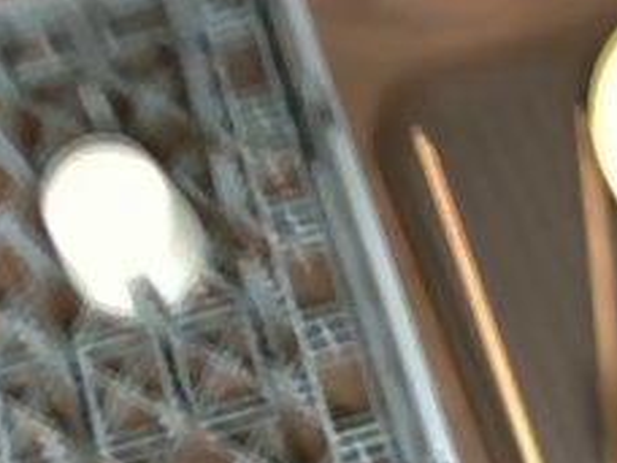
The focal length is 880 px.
Operator: Looking at the picture, what's the actual width of the small white cup at pixel [120, 215]? Answer in centimeters. Round it. Use a full sentence.
Robot: The real-world width of the small white cup at pixel [120, 215] is close to 6 centimetres.
